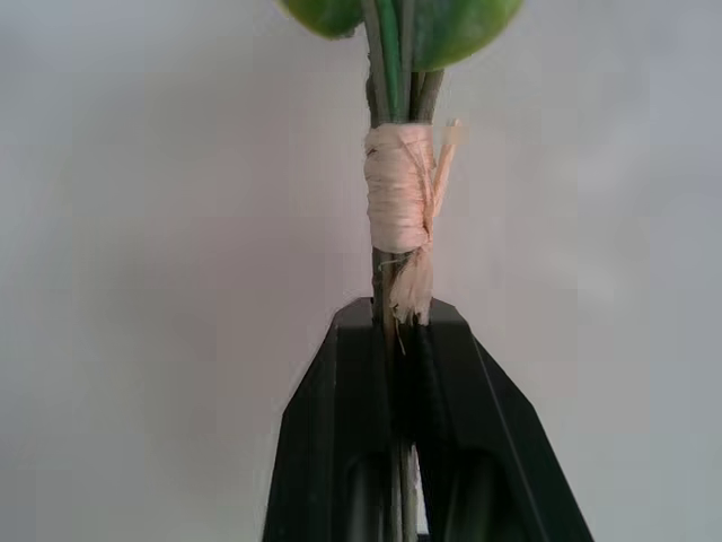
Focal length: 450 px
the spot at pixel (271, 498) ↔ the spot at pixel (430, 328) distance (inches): 1.3
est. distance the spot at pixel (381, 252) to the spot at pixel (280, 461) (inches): 1.5
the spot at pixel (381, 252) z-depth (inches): 3.1
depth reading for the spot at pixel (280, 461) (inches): 2.4
